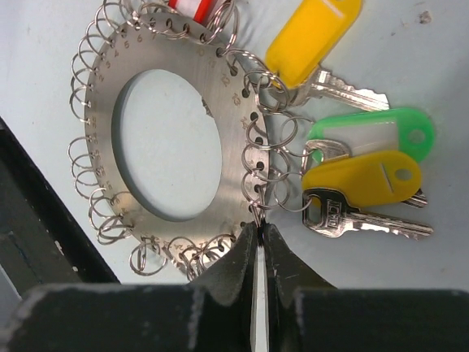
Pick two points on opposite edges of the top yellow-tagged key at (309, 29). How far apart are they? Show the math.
Physical size ≈ 2.1 cm
Opposite edges: (292, 15), (331, 47)
Size in pixels = √((331 - 292)² + (47 - 15)²) = 50 px
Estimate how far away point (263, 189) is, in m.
0.15
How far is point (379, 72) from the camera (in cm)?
12.1
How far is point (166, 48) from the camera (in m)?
0.16
